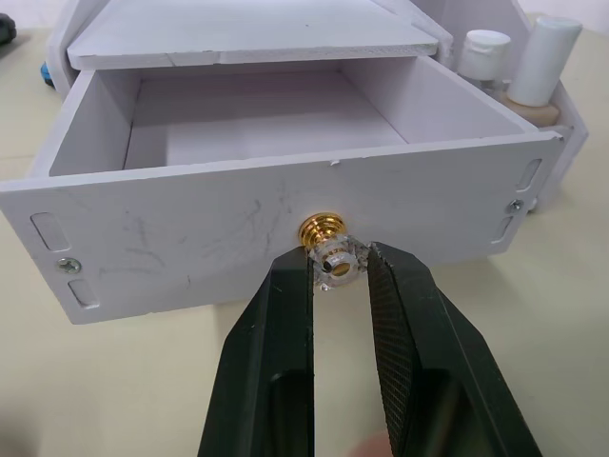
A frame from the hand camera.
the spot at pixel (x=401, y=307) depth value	2.6 inches
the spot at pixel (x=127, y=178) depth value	3.3 inches
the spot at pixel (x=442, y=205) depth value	4.4 inches
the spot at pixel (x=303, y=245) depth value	4.1 inches
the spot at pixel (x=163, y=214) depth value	3.6 inches
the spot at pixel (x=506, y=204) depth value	4.7 inches
